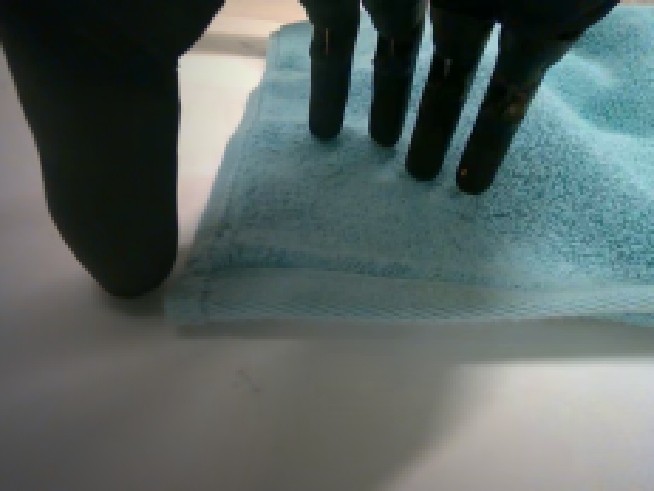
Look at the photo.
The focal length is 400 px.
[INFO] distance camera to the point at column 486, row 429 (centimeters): 15.3
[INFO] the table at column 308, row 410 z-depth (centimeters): 15.4
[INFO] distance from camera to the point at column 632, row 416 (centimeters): 15.9
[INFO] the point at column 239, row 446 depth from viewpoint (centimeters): 14.4
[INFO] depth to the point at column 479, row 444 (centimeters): 14.9
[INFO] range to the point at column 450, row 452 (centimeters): 14.7
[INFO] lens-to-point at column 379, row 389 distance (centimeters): 16.1
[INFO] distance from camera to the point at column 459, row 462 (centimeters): 14.4
